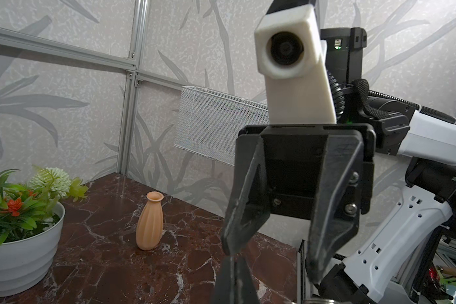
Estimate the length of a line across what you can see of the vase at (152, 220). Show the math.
Real span ≈ 5.5 cm
Opposite edges: (138, 219), (162, 221)
Apparent span = √((162 - 138)² + (221 - 219)²) = 24 px
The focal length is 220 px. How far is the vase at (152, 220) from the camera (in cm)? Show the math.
Distance = focal length · real span / apparent span = 220 · 5.5 / 24 = 50.4 cm
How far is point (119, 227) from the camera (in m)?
0.582
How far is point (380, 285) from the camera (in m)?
0.364
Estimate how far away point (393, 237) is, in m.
0.376
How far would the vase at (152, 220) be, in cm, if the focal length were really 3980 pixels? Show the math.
Distance = focal length · real span / apparent span = 3980 · 5.5 / 24 = 912.1 cm
